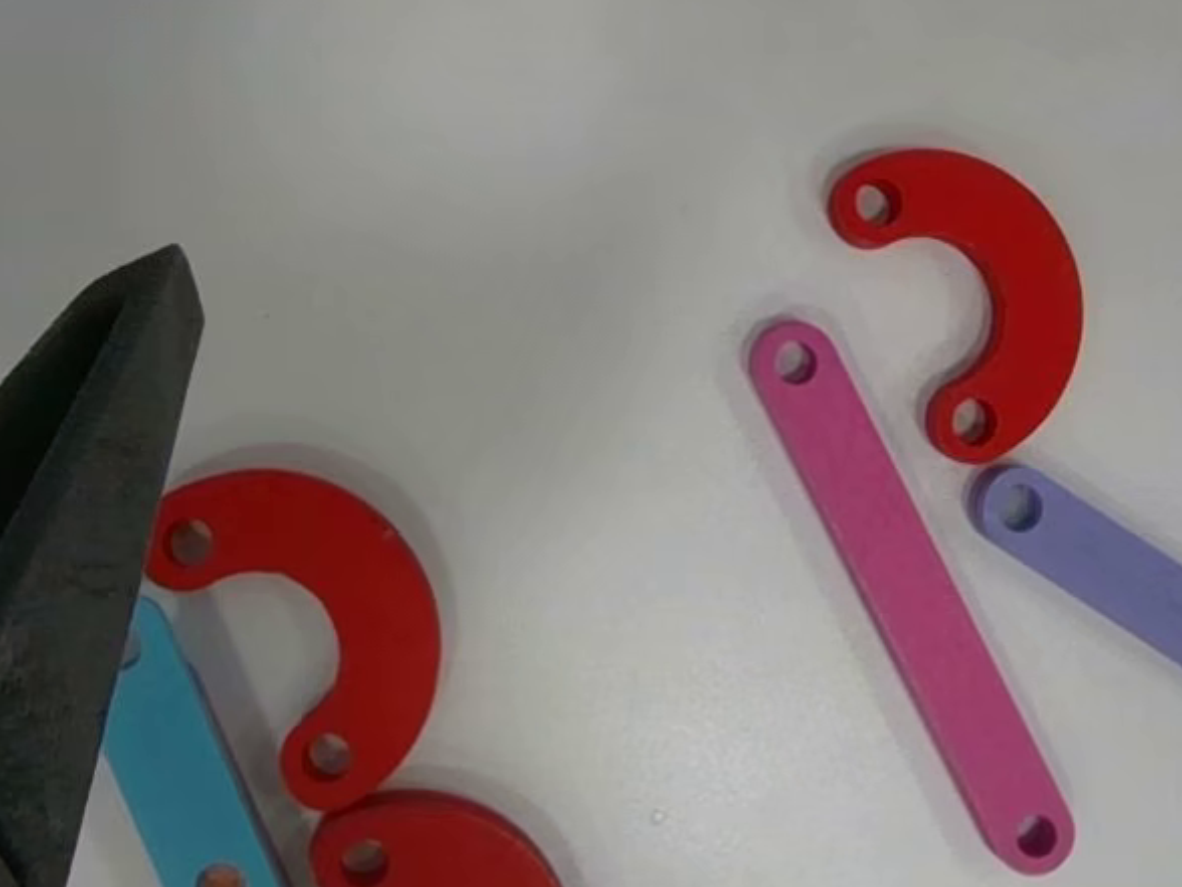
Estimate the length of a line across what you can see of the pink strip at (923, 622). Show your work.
Physical size ≈ 13.3 cm
Edge pixels: (772, 323), (1050, 872)
Size in pixels = √((1050 - 772)² + (872 - 323)²) = 615 px
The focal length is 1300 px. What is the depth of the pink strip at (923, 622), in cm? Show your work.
Distance from the camera = focal length · physical size / size in pixels = 1300 · 13.3 / 615 = 28.1 cm
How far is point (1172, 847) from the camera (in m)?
0.28
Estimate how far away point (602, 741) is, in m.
0.27
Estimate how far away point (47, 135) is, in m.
0.26
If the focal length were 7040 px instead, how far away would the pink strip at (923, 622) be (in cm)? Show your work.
Distance from the camera = focal length · physical size / size in pixels = 7040 · 13.3 / 615 = 152.2 cm
